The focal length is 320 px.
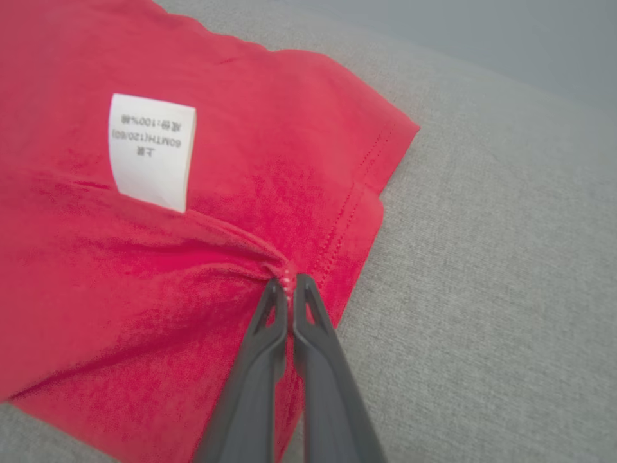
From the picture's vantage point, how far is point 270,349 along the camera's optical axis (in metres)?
0.070

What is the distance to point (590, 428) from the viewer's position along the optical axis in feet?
0.386

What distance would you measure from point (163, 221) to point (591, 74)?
51.1 centimetres

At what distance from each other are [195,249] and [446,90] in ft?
0.683

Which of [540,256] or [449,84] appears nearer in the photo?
[540,256]

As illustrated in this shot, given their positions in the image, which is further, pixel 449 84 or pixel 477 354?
pixel 449 84

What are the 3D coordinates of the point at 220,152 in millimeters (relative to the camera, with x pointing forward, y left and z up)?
(158, 44, 39)

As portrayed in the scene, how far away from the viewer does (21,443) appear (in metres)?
0.088

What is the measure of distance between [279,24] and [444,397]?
28.1 cm

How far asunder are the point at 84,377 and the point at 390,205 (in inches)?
5.77

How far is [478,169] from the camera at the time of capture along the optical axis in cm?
18.5

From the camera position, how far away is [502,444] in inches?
4.33

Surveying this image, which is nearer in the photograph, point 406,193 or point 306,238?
point 306,238

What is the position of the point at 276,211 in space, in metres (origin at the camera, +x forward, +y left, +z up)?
(0.140, 0.014, 0.009)

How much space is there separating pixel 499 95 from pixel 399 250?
0.173 meters

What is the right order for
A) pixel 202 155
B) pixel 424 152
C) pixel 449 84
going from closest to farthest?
1. pixel 202 155
2. pixel 424 152
3. pixel 449 84

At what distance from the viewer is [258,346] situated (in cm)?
7.1

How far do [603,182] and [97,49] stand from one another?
31.2cm

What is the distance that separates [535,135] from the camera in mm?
216

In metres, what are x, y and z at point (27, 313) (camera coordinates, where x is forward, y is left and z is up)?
(0.106, 0.104, -0.030)

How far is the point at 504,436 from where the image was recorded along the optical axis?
111 mm

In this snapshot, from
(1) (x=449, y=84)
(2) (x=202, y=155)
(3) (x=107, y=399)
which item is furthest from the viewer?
(1) (x=449, y=84)

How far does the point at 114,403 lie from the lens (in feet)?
0.323
